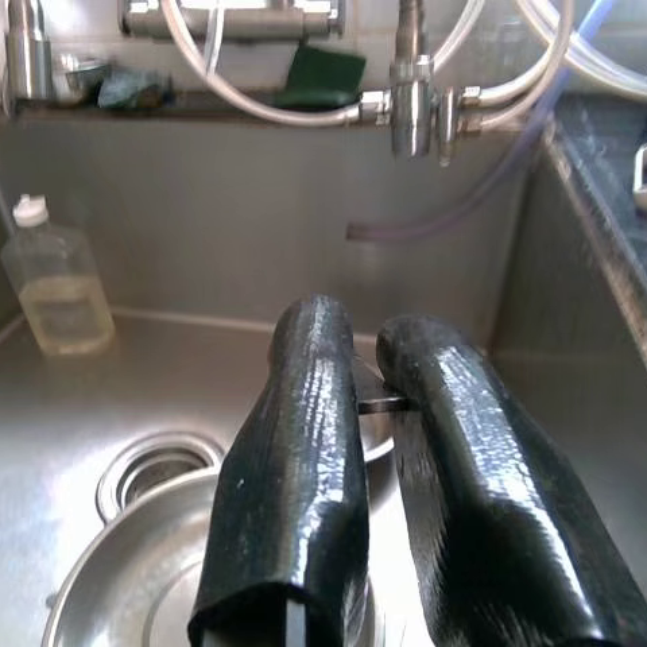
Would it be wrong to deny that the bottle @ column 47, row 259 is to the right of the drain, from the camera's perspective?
No
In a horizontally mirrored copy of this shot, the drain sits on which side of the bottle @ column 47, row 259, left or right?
Left
